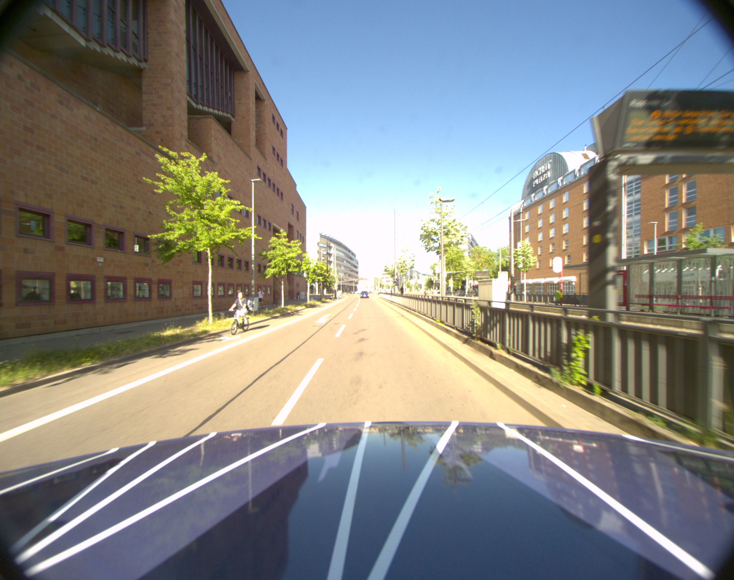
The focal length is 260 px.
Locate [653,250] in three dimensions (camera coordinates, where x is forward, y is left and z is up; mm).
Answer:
(31733, -35053, 5165)

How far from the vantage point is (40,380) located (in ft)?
16.7

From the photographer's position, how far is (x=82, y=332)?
908 centimetres

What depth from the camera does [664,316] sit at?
463 inches

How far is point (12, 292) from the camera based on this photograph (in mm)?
7325

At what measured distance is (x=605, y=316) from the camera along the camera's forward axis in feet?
9.47

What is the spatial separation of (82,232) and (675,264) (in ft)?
86.4

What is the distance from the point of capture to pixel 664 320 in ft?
33.7

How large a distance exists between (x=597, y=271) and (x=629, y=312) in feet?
55.1

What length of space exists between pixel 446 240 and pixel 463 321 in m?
6.01

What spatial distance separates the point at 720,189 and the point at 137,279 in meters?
47.6

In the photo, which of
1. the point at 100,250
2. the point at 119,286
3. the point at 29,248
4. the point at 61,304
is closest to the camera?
the point at 29,248

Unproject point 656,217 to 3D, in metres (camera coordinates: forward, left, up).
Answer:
(30.93, -34.58, 9.02)

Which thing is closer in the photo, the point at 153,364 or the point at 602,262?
the point at 602,262

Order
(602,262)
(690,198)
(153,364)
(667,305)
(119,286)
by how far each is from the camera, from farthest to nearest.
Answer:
1. (690,198)
2. (667,305)
3. (119,286)
4. (153,364)
5. (602,262)

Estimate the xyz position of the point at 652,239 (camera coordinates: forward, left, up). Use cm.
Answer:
(3174, -3498, 658)

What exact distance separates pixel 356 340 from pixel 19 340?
9762 mm

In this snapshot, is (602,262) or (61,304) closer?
(602,262)

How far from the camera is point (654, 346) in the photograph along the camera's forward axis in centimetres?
714

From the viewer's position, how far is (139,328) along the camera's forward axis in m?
11.3

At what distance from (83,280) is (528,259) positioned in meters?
28.1

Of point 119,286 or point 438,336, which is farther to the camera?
point 119,286

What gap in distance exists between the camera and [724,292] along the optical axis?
421 inches
